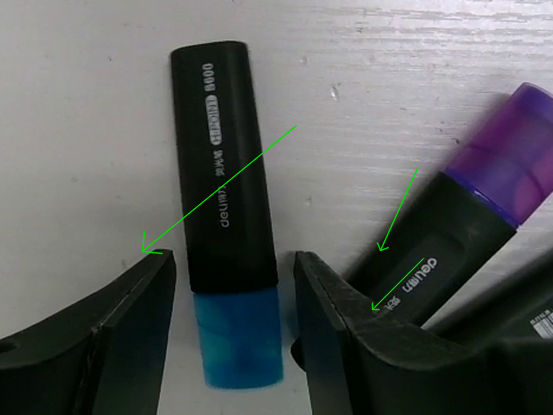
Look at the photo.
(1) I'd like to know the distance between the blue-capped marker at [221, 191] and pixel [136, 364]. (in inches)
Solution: 2.2 in
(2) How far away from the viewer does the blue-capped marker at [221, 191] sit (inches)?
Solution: 5.4 in
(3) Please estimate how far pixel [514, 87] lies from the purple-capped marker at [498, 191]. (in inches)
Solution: 1.3 in
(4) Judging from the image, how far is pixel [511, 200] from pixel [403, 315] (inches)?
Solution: 1.7 in
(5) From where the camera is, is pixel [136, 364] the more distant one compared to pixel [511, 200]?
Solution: no
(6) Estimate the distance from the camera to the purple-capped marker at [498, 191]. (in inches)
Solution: 5.0 in
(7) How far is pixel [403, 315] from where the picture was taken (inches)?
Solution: 5.4 in
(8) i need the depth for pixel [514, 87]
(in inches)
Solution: 5.5 in
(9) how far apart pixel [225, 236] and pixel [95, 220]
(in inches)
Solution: 2.0 in
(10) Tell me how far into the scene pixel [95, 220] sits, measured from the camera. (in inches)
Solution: 6.1 in
